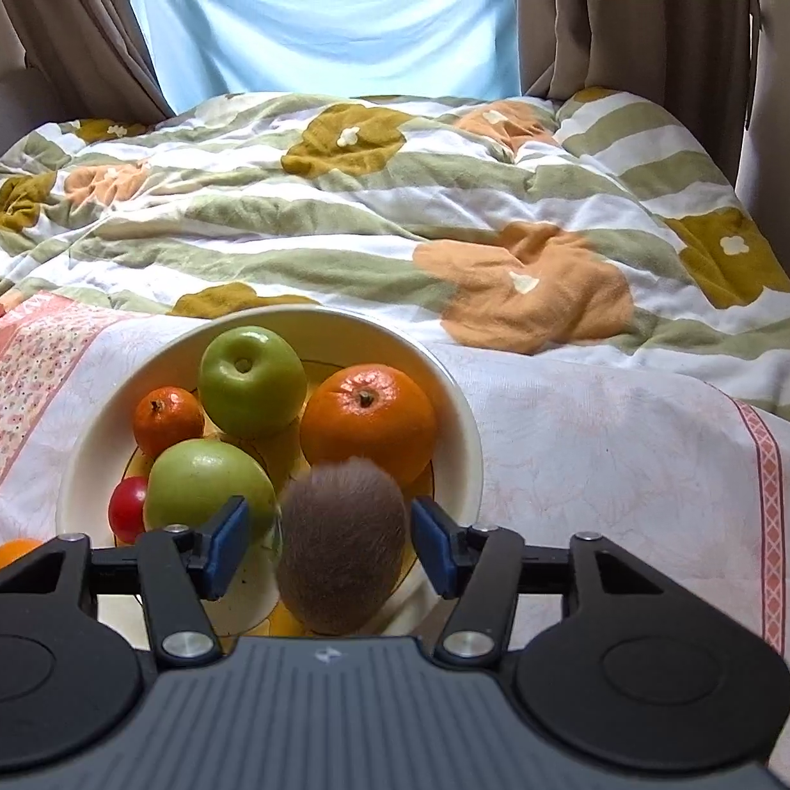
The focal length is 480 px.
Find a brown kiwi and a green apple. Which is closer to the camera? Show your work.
Brown kiwi: pixel (342, 515), depth ~ 11.8 cm
Green apple: pixel (253, 385), depth ~ 21.1 cm
Compare the depths: 11.8 < 21.1
Closer to the camera: brown kiwi
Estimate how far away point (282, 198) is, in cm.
73.5
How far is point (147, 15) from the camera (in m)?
1.109
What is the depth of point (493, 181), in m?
0.622
